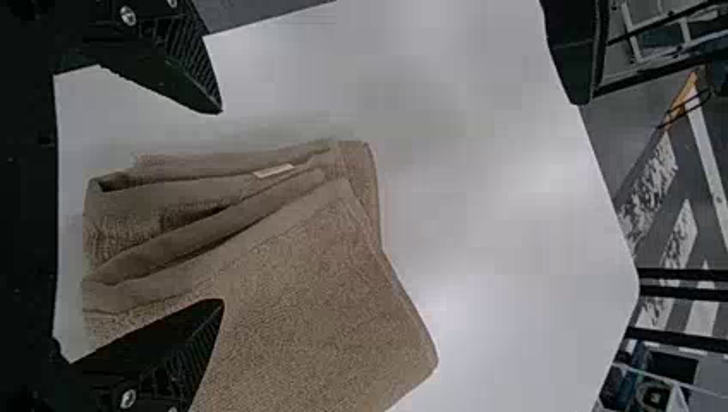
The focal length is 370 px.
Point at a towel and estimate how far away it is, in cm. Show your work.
Position in the image: (301, 284)
Edges: (82, 300), (392, 271)
Size in the image = √((392 - 82)² + (300 - 271)²) = 311 px
Actual size ≈ 19.6 cm
Depth = focal length × actual size / size in the image = 370 × 19.6 / 311 = 23.3 cm
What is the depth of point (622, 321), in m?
0.601
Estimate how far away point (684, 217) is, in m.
3.563
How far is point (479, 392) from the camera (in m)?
0.381
